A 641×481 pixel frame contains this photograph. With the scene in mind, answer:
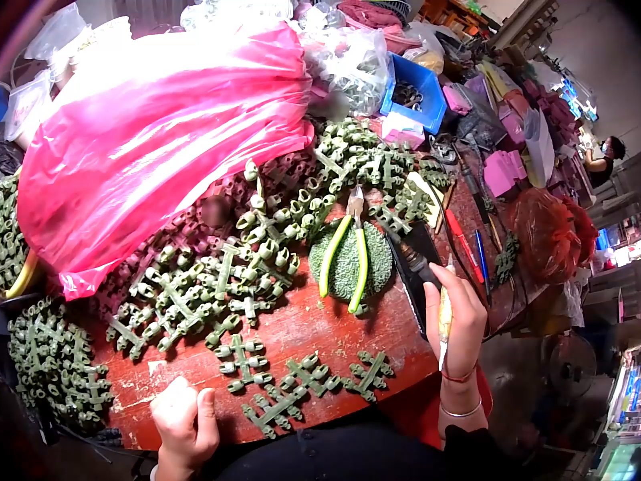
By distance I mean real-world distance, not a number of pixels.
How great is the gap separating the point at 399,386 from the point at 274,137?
0.336 m

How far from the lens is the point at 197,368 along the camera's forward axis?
0.235 meters

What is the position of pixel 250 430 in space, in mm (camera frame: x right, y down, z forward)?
(-87, 225, 222)

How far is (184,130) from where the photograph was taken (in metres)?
0.199

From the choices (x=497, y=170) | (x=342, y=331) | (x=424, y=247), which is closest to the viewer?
(x=342, y=331)

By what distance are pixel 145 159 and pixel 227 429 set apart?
12.33 inches

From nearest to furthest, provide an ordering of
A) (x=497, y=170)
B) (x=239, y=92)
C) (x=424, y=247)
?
(x=239, y=92)
(x=424, y=247)
(x=497, y=170)

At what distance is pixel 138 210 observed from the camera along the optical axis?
0.234m

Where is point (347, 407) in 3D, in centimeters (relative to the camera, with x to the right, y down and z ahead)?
(3.2, 20.9, 25.7)

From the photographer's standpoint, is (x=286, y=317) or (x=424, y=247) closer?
(x=286, y=317)

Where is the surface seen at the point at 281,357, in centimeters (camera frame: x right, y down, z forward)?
(-4.6, 13.5, 26.3)

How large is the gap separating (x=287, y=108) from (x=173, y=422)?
335mm

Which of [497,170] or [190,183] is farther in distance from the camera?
[497,170]

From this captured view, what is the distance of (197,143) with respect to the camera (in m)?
0.207

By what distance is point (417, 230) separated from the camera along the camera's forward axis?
1.154 ft

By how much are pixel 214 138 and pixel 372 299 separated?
0.850 ft

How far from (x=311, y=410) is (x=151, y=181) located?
0.307 meters

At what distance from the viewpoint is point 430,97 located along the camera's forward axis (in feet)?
1.366

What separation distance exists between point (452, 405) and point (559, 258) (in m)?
0.374

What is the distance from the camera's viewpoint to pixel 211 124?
0.693ft

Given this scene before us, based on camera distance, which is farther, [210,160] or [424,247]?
[424,247]

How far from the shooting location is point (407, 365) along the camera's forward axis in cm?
28.9

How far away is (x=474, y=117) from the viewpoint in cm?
39.7
